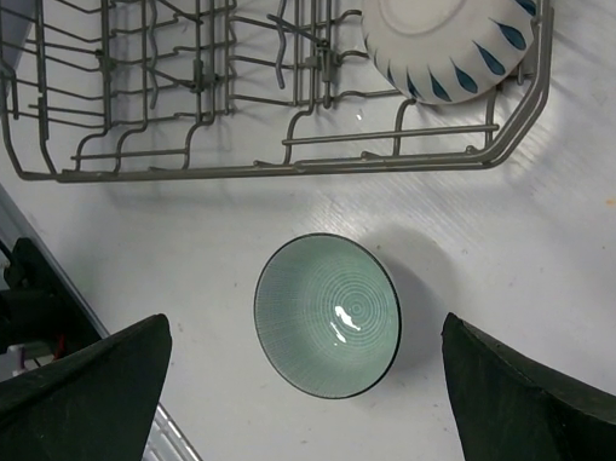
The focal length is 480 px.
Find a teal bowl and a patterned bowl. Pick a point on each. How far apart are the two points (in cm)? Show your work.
Teal bowl: at (328, 322), depth ≈ 36.9 cm
Patterned bowl: at (444, 40), depth ≈ 26.6 cm
Difference across the image ≈ 18.1 cm
Depth difference = 36.9 - 26.6 = 10.3 cm
Distance = sqrt(difference across the image^2 + depth difference^2) = sqrt(18.1^2 + 10.3^2) = 20.8 cm
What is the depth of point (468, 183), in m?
0.33
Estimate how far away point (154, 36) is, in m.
0.46
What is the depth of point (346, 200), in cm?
37.4
